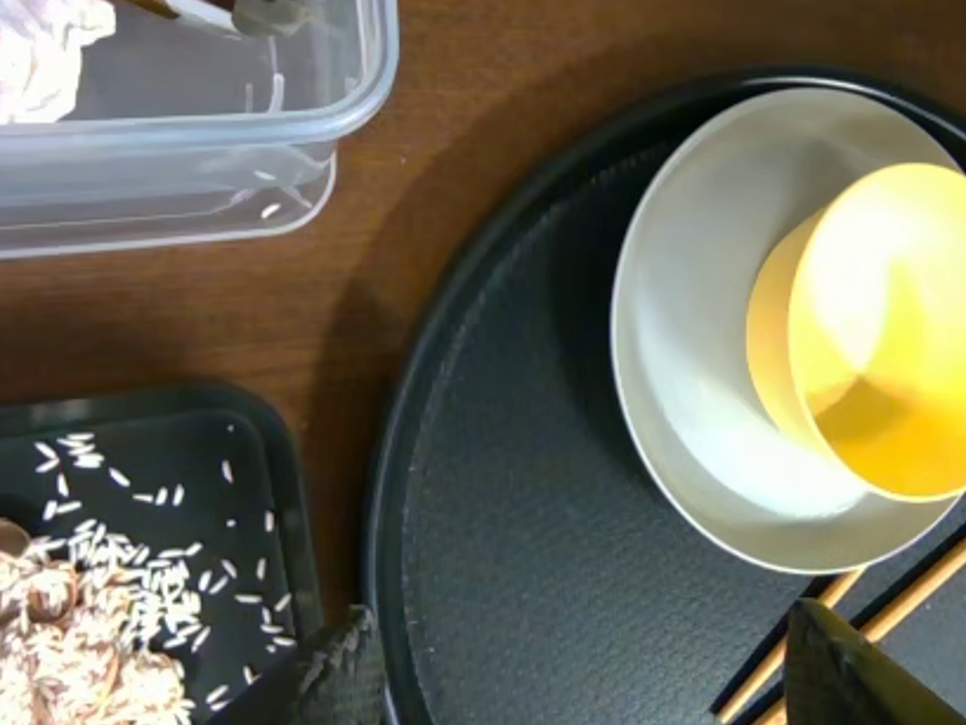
> How far left/right must the TCP travel to sit in line with the yellow bowl @ (896,312)? Reply in plain English.
Estimate: 5.1 inches to the right.
> tcp to the yellow bowl @ (896,312) along the approach axis, how far
Reply in plain English.
Close to 9.2 inches.
